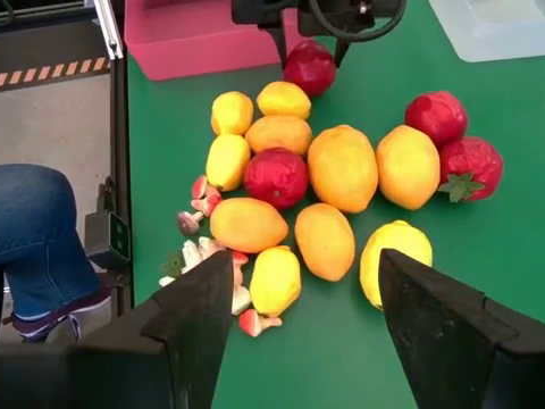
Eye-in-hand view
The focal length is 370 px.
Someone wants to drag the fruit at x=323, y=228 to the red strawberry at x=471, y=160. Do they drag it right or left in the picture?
right

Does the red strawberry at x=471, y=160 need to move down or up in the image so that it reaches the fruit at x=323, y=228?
down

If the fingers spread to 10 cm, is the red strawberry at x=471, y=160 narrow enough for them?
yes

